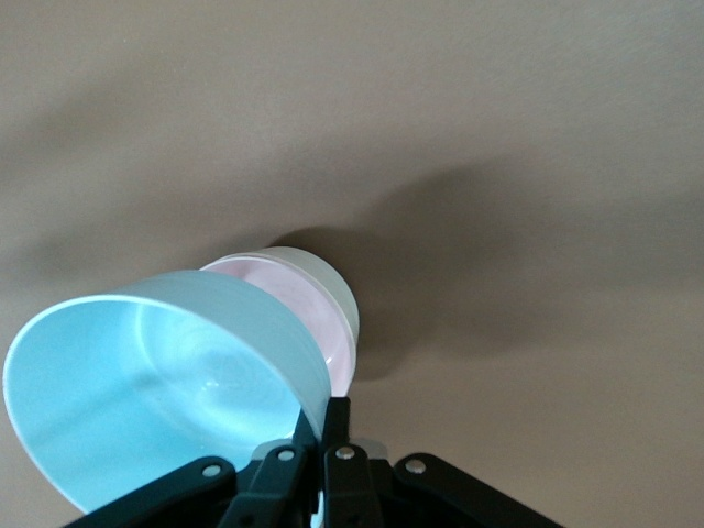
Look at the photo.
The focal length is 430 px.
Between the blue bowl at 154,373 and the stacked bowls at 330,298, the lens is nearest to the blue bowl.
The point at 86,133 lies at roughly 31.1 cm from the camera.
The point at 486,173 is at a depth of 24.2 cm.
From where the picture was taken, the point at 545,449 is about 29.4 cm away.
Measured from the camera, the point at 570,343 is 26.3 cm away.
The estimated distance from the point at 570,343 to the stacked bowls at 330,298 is 15.2 cm.
